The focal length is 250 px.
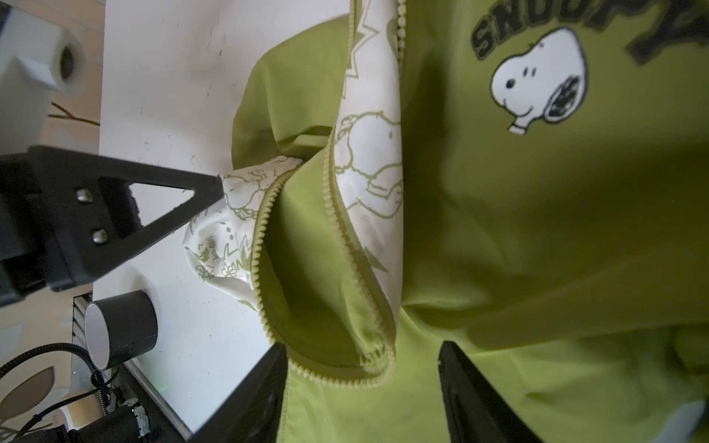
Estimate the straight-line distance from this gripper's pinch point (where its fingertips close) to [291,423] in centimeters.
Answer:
19.9

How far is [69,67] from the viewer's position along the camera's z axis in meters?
0.421

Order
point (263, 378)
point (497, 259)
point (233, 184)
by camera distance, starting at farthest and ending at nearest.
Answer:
point (233, 184)
point (497, 259)
point (263, 378)

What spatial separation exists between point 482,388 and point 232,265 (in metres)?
0.169

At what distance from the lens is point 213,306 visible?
0.931 ft

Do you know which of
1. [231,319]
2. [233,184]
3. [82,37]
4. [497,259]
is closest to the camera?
[497,259]

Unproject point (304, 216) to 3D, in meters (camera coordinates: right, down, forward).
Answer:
(-0.034, 0.000, 0.142)

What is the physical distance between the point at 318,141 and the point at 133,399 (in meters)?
0.458

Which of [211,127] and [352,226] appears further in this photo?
[211,127]

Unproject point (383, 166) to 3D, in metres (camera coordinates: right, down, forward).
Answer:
(0.008, -0.019, 0.100)

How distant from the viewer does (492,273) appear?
12.9 centimetres

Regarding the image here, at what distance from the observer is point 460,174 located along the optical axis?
13.2cm

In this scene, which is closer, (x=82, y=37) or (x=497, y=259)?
(x=497, y=259)

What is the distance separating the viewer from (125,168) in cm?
14.2

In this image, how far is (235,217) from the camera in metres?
0.168

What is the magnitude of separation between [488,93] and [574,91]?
3.4cm

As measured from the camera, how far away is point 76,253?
129mm

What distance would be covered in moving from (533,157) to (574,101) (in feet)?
0.085

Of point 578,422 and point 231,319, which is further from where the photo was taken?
point 231,319

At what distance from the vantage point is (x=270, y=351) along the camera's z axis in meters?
0.088

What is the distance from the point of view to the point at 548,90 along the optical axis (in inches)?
4.42

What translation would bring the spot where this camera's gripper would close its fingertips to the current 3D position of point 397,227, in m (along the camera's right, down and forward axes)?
(0.016, -0.046, 0.009)

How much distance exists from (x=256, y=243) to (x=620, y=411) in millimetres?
186

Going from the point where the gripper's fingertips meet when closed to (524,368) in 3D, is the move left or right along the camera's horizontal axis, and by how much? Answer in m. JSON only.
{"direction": "right", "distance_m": 0.080}

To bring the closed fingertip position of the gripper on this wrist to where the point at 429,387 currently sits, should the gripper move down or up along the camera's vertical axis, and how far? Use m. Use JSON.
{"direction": "down", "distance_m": 0.049}

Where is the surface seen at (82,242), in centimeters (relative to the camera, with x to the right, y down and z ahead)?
(-14.9, 1.3, 13.1)

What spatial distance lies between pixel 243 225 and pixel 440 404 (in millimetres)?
163
